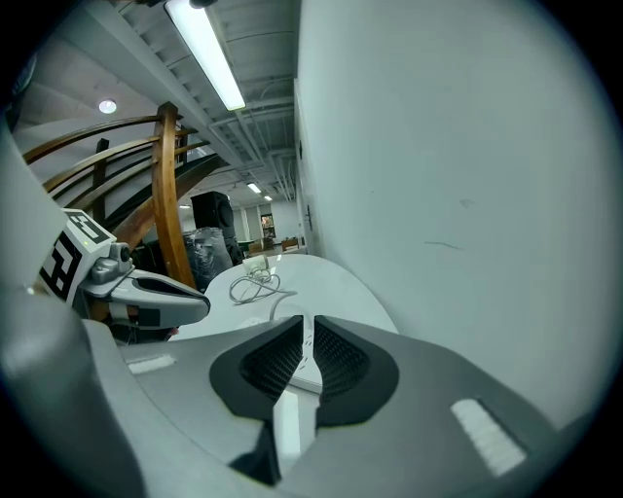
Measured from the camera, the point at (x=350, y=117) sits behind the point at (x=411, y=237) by 0.09 meters.
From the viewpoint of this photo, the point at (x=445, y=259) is 0.14 meters away.
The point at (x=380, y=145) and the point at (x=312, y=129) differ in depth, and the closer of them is the point at (x=380, y=145).
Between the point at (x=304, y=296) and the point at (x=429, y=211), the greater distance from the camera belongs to the point at (x=304, y=296).
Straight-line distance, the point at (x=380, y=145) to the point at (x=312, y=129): 0.67 meters.
